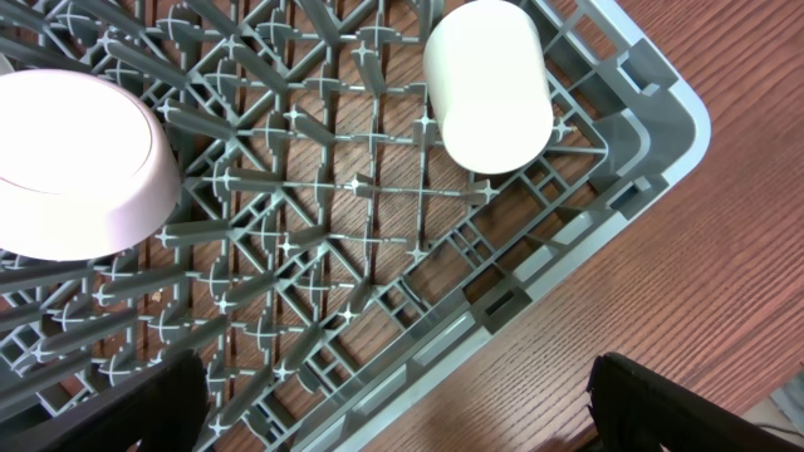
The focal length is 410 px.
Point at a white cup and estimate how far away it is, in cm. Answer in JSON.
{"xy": [91, 182], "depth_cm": 22.8}
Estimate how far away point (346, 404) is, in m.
0.28
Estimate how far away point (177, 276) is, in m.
0.31
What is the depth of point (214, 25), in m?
0.28
